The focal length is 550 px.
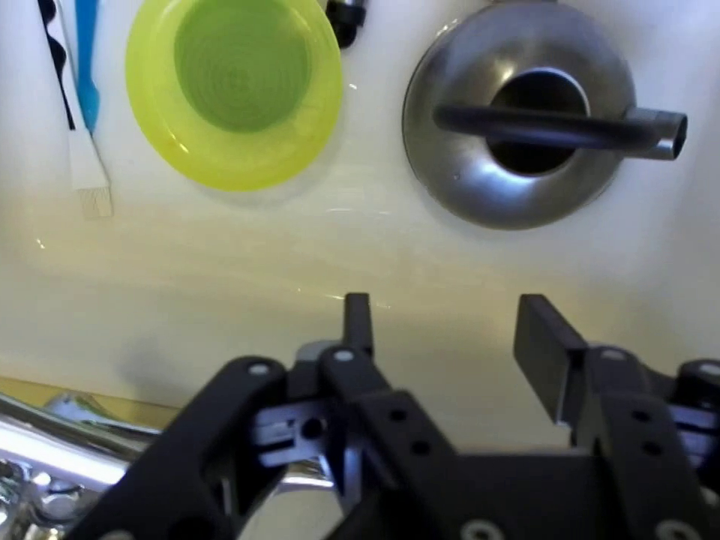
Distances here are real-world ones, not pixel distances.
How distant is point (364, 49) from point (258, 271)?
24.4cm

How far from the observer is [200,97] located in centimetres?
48.2

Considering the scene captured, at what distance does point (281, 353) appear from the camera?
51.1cm

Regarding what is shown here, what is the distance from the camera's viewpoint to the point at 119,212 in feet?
1.874

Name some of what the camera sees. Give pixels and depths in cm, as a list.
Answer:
- blue utensil (87, 67): 52.9 cm
- white brush (87, 162): 55.6 cm

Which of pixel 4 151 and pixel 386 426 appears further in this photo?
pixel 4 151

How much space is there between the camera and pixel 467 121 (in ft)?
1.098

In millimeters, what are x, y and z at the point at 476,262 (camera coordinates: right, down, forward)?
(118, -8, 564)

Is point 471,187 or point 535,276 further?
point 535,276

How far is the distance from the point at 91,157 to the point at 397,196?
1.034 feet

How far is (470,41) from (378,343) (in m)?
0.288

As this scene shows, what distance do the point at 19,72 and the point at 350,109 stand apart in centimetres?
32.7

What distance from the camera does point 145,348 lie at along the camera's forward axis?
0.488 metres

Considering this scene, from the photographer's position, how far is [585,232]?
1.800ft

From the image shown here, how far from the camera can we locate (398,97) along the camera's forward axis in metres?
0.522

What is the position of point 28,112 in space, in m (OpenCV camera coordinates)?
(-0.334, -0.159, 0.544)

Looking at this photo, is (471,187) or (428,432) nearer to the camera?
(428,432)

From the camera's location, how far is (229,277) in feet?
1.910
